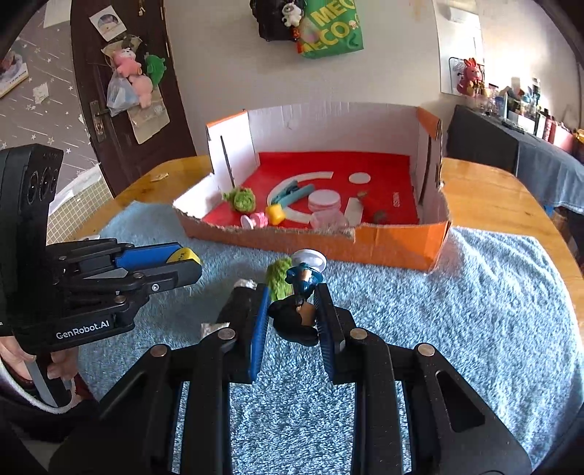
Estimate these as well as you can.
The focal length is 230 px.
Prompt: distance point column 131, row 72 and the orange cardboard box at column 310, row 241
Use a full sentence.
Response: As the crow flies, point column 131, row 72 to the orange cardboard box at column 310, row 241 is 1455 millimeters.

Prompt: Give me the range from the camera to the orange cardboard box at column 310, row 241. Use a full sentence.
Response: The estimated depth of the orange cardboard box at column 310, row 241 from the camera is 174 millimeters.

Prompt: the depth at point column 197, row 409? Use a full sentence.
Response: The range from the camera to point column 197, row 409 is 41 millimeters.

